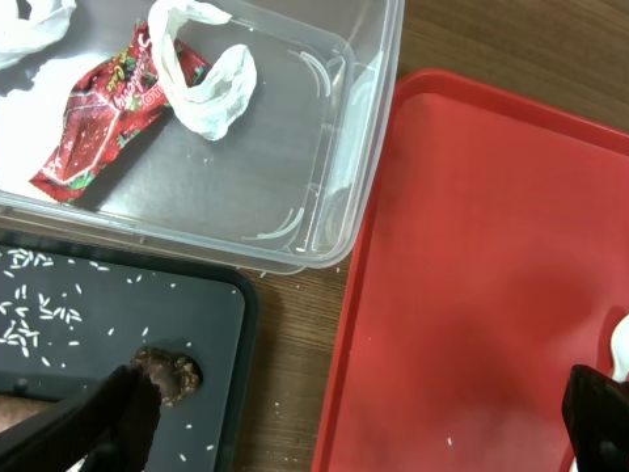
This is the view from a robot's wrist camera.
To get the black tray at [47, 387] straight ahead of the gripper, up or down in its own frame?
Down.

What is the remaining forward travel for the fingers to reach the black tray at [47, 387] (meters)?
0.121 m.

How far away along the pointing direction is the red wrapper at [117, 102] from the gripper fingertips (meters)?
0.211 m.

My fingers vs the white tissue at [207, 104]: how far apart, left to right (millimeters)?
Left: 100 mm.

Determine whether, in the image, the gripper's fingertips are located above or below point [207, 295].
Below.

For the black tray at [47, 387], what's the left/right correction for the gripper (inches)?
Left: 7.6 in.

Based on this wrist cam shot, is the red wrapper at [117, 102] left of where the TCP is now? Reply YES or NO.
YES.

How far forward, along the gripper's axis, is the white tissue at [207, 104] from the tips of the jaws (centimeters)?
21.6 cm.

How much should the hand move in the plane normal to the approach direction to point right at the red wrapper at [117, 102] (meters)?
Left: 0.157 m; up: 0.030 m.

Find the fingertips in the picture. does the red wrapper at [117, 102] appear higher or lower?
Higher.

